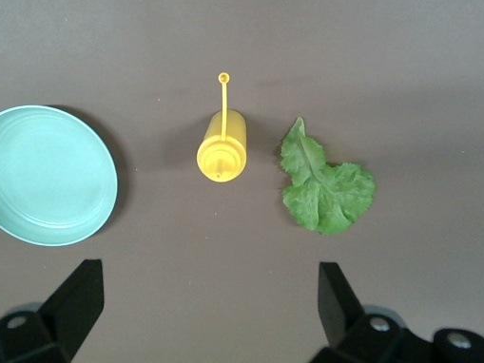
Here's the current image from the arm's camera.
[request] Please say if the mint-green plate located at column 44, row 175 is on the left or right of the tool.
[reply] left
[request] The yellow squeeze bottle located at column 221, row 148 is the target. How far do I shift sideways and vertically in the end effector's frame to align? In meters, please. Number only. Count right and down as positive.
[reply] [-0.003, -0.028]
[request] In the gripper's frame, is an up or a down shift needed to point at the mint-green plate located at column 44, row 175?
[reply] down
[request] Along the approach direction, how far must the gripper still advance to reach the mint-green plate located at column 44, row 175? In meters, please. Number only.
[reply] 0.339
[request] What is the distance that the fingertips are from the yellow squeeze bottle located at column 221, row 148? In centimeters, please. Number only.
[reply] 18.2
